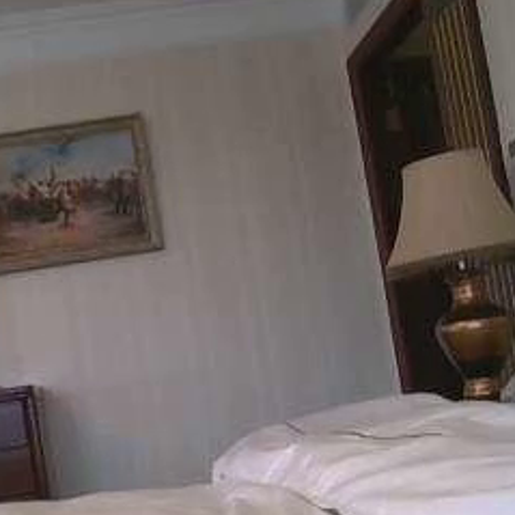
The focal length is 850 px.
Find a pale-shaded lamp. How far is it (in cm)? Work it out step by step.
Location: (457, 227)
Endpoints: (405, 167), (510, 333)
Size in pixels = sqrt((510 - 405)^2 + (333 - 167)^2) = 196 px
Real size: about 56.2 cm
Depth = focal length * real size / size in pixels = 850 * 56.2 / 196 = 243.7 cm
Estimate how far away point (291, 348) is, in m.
3.686
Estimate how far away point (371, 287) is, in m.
3.716
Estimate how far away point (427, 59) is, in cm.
342.4
